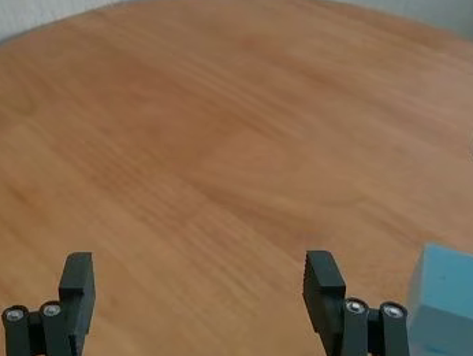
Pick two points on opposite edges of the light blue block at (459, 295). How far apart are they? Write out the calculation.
True size: about 4.1 cm
Edge pixels: (443, 353), (471, 255)
Size in pixels = sqrt((471 - 443)^2 + (353 - 255)^2) = 102 px
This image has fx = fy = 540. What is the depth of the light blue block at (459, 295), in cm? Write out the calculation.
Distance from the camera = focal length * true size / size in pixels = 540 * 4.1 / 102 = 21.7 cm
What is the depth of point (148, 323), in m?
0.299
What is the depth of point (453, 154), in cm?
38.7
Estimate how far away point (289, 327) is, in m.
0.293
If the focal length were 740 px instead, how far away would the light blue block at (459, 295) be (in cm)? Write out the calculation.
Distance from the camera = focal length * true size / size in pixels = 740 * 4.1 / 102 = 29.7 cm
